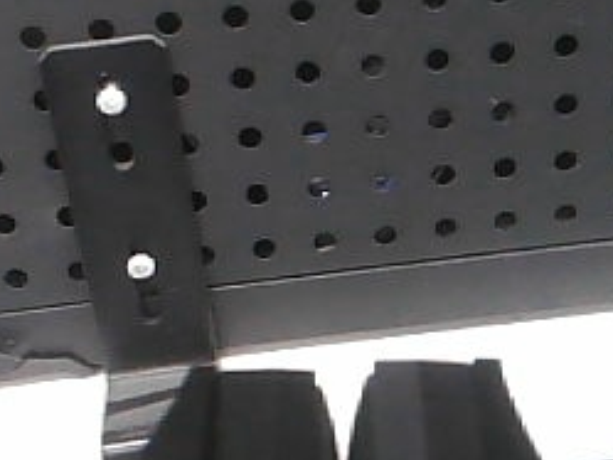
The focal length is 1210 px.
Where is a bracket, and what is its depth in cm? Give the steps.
Position in the image: (109, 89)
Opposite edges: (74, 216), (190, 194)
Size in pixels = √((190 − 74)² + (216 − 194)²) = 118 px
Actual size ≈ 3.0 cm
Distance = focal length × actual size / size in pixels = 1210 × 3.0 / 118 = 30.8 cm
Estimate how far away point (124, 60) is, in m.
0.29
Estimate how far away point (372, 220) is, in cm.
31.7
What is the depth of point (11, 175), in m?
0.30
